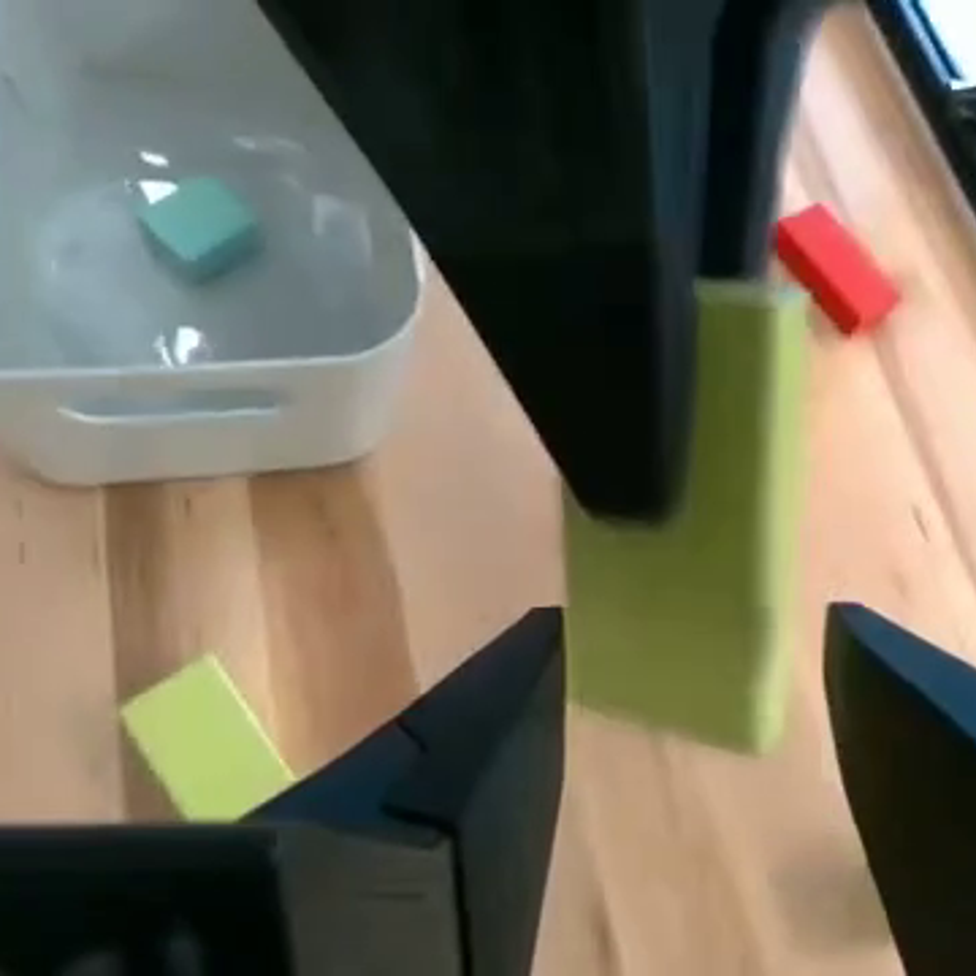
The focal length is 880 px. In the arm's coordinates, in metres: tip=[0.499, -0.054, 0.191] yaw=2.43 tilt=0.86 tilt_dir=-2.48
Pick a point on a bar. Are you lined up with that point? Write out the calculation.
Bar: at (692, 516)
Going straight down, the gripper lands at: (707, 638)
Error right in the image ≈ -0.005 m
Error up in the image ≈ 0.010 m
Image right, in the arm's axes = (cos(yaw), sin(yaw)) = (cos(2.43), sin(2.43)) = (-0.757, 0.653)
Image up, in the arm's axes = (-sin(yaw), cos(yaw)) = (-0.653, -0.757)
Move = error right × image right + error up × image up = -0.005 × (-0.757, 0.653) + 0.010 × (-0.653, -0.757) = (-0.003, -0.011) m
Goal = tip + move = (0.499, -0.054) + (-0.003, -0.011) = (0.496, -0.065) m
Distance to move = √((-0.003)² + (-0.011)²) = 0.011 m
Lined up (within 0.02 m)? 0.011 < 0.02, so yes
